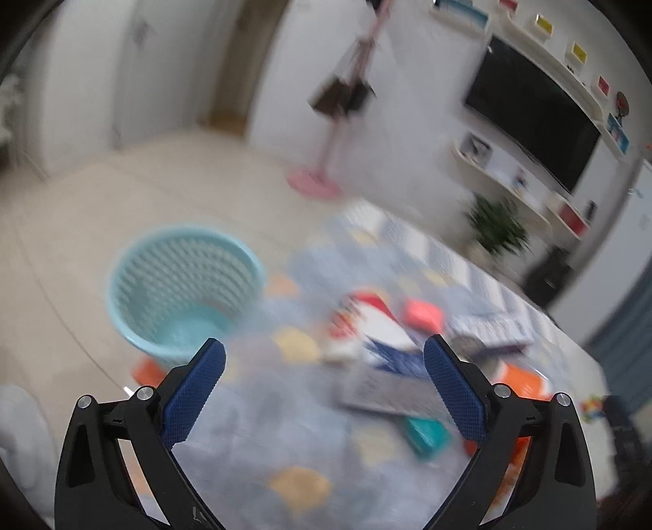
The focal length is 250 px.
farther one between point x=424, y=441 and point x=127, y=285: point x=127, y=285
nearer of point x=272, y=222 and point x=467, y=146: point x=272, y=222
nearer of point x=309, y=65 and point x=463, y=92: point x=463, y=92
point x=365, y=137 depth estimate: 150.3 centimeters
